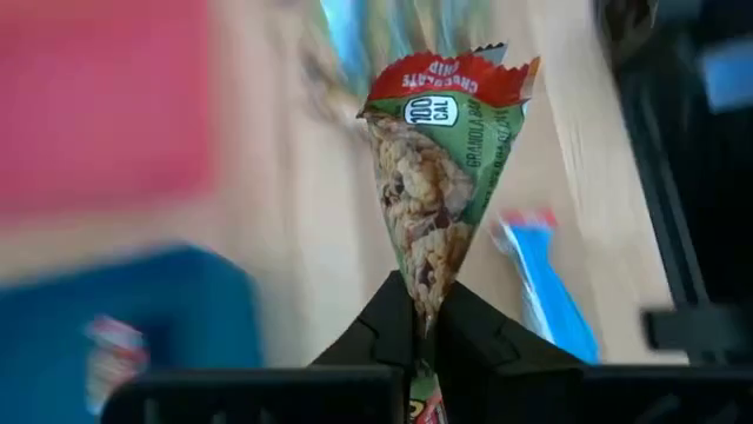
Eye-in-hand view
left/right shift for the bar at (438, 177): Right by 0.3 centimeters
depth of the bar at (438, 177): 8.3 centimeters
